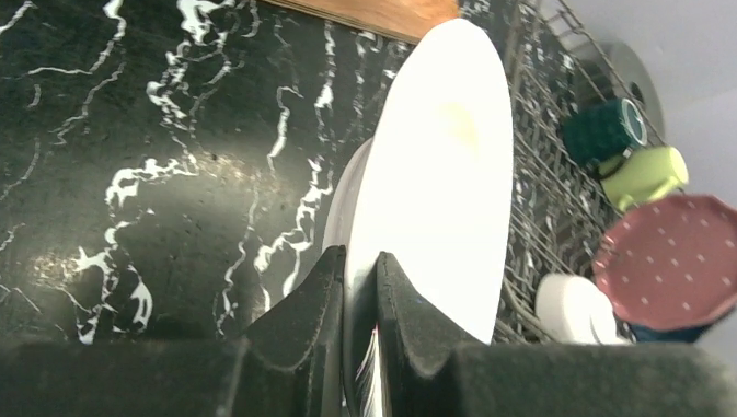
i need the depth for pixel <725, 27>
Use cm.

75.2

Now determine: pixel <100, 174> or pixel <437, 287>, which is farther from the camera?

pixel <100, 174>

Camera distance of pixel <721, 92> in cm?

86.8

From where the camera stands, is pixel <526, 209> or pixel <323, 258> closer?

pixel <323, 258>

